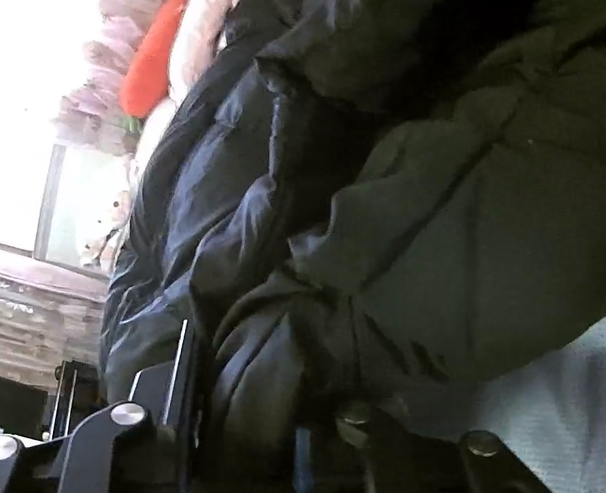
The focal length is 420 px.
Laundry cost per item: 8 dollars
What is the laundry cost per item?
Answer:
The laundry cost is 8 dollars per item.
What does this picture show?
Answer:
A dark, puffy padded garment fills much of the view, with soft toys and a bright window area to the left, a light blue cloth at the lower right, and black gripper parts along the bottom.
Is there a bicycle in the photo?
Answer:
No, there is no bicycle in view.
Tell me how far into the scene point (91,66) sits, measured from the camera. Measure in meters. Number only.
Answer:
1.3
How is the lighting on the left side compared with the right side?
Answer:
Overexposed on the left, much darker on the right.
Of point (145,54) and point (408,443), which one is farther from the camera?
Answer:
point (145,54)
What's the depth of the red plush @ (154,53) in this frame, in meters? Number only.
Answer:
1.3
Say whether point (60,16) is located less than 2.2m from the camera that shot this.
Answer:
yep
